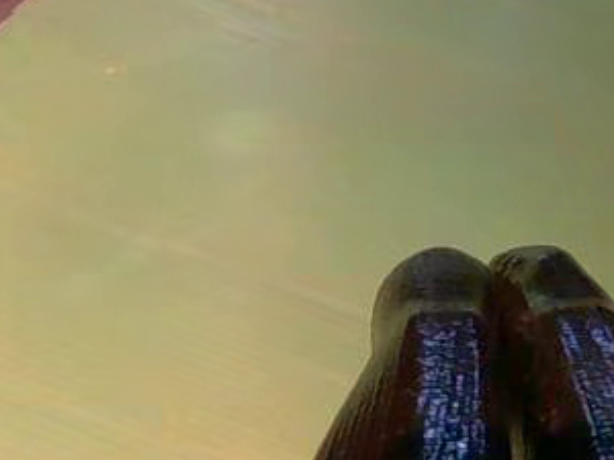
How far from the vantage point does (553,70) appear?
0.306m

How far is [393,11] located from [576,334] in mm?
274

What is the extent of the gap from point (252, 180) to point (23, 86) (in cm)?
8.6

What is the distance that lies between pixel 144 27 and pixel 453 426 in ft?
0.889

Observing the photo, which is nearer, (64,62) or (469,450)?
(469,450)

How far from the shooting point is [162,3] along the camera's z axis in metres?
0.320

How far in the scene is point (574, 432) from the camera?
63 mm

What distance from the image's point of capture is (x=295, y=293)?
0.238 meters

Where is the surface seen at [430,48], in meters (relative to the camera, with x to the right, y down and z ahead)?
(0.048, -0.070, 0.312)

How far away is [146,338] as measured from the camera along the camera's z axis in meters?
0.227

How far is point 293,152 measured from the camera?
0.274 metres

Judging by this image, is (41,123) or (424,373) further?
(41,123)

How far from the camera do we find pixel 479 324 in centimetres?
7.4

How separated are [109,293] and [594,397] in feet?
0.620

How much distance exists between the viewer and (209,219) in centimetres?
25.4

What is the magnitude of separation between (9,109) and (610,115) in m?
0.207

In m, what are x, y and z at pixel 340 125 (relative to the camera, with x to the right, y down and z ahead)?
(0.012, -0.035, 0.282)

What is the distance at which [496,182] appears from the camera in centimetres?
26.8

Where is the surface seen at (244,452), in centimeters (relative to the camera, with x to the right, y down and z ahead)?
(-1.5, 5.5, 20.6)

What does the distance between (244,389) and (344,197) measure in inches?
2.91

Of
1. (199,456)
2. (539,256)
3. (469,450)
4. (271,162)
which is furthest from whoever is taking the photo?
(271,162)

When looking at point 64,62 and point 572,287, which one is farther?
point 64,62

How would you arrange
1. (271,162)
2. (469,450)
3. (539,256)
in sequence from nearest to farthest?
(469,450) → (539,256) → (271,162)
